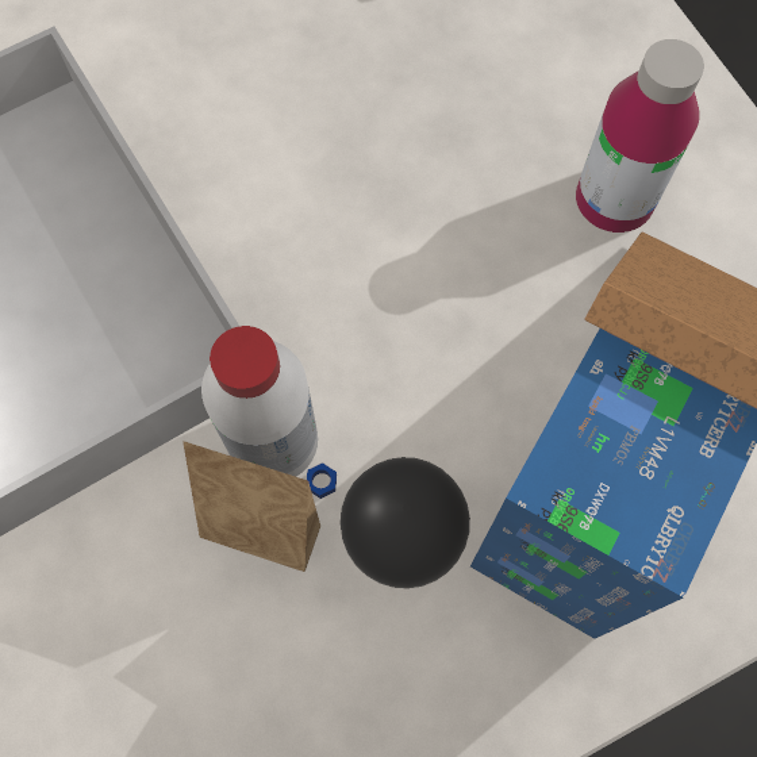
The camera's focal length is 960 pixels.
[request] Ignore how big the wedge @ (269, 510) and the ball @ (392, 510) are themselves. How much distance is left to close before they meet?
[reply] 12 mm
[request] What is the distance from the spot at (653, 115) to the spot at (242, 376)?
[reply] 253 mm
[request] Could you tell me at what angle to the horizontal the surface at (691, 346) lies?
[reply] 39°
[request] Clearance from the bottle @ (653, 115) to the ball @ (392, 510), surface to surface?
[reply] 193 mm
